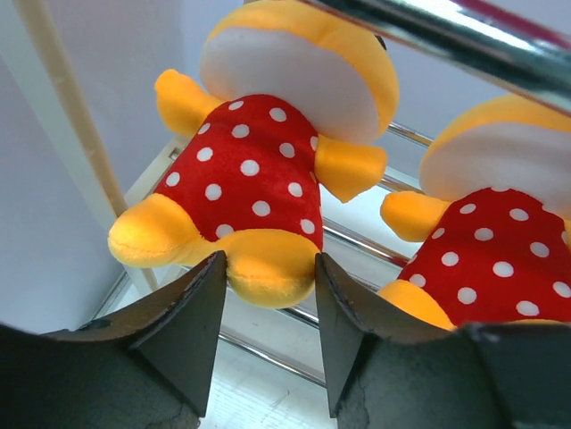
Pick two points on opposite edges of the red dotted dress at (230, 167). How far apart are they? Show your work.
Actual size: about 6.6 cm
Opposite edges: (174, 163), (313, 173)
Apparent size = sqrt((313 - 174)^2 + (173 - 163)^2) = 139 px
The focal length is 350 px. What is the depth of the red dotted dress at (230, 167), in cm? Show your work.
Distance from the camera = focal length * actual size / apparent size = 350 * 6.6 / 139 = 16.6 cm
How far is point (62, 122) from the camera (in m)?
0.120
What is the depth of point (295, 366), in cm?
35.3
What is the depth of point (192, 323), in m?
0.095
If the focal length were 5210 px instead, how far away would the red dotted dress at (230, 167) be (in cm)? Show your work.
Distance from the camera = focal length * actual size / apparent size = 5210 * 6.6 / 139 = 247.4 cm
